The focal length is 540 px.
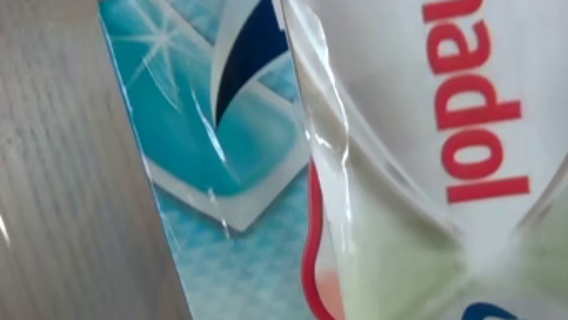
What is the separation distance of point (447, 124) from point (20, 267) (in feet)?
0.44

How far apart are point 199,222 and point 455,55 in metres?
0.06

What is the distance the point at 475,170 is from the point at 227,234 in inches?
1.97

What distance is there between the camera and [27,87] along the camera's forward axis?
15.1 centimetres

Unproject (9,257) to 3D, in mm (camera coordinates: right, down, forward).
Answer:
(-79, 28, 159)

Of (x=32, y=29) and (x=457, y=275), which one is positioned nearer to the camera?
(x=457, y=275)

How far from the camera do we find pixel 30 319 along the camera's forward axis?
16.1 centimetres

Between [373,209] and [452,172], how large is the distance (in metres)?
0.01

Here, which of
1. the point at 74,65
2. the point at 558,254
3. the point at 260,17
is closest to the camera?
the point at 558,254

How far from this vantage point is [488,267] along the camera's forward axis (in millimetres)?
78

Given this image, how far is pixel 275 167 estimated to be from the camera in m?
0.10

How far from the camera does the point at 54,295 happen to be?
0.520ft

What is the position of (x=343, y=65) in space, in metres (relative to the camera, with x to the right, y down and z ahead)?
(0.009, -0.014, 0.079)

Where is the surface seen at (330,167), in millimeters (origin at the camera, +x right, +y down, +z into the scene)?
(7, 1, 83)

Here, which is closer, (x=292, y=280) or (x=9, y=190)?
(x=292, y=280)

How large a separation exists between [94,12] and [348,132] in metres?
0.09

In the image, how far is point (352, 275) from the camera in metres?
0.08

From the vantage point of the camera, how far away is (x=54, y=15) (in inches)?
5.78

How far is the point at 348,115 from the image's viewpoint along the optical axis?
0.262 ft

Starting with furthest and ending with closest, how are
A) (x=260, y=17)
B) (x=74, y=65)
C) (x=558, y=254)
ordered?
(x=74, y=65) → (x=260, y=17) → (x=558, y=254)

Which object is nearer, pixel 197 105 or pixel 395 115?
pixel 395 115

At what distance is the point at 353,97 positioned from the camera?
79mm
